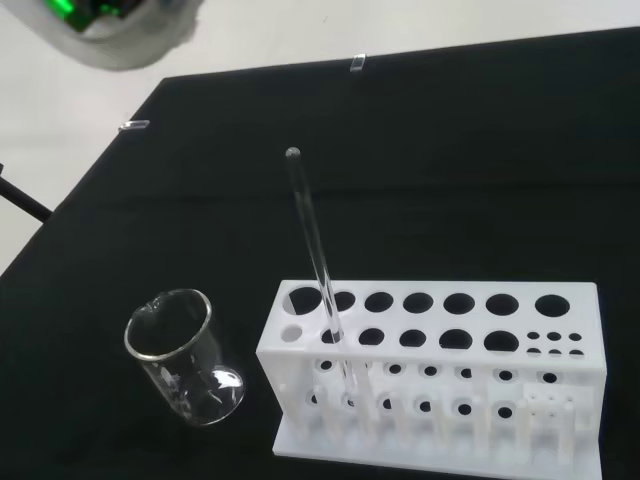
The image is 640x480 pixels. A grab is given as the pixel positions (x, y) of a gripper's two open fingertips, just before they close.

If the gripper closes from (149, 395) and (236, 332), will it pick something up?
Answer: Yes

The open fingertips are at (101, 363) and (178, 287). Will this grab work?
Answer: No

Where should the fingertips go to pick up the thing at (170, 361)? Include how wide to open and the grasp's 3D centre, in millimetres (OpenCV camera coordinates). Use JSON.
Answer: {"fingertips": [[128, 377], [231, 315]], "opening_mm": 89, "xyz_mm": [-111, 82, 479]}

